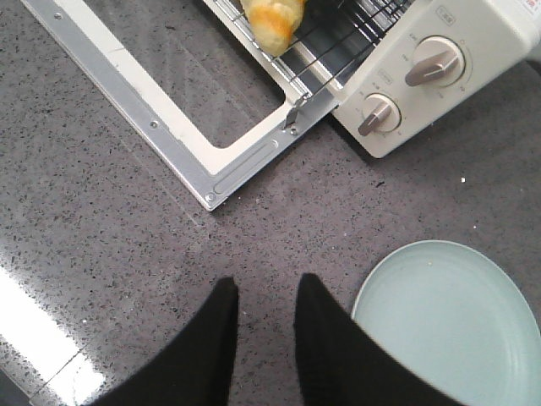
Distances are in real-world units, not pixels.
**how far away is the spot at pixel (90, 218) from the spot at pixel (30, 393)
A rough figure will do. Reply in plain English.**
Around 13 cm, point to point.

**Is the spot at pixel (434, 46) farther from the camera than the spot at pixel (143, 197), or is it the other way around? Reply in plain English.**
Probably the spot at pixel (143, 197).

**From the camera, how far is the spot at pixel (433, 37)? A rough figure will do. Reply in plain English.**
Around 28 cm.

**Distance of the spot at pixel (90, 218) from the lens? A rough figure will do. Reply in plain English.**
It's roughly 34 cm from the lens.

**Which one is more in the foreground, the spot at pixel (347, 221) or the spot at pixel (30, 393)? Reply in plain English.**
The spot at pixel (30, 393) is closer.

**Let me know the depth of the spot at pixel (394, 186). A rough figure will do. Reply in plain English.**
43 cm from the camera.

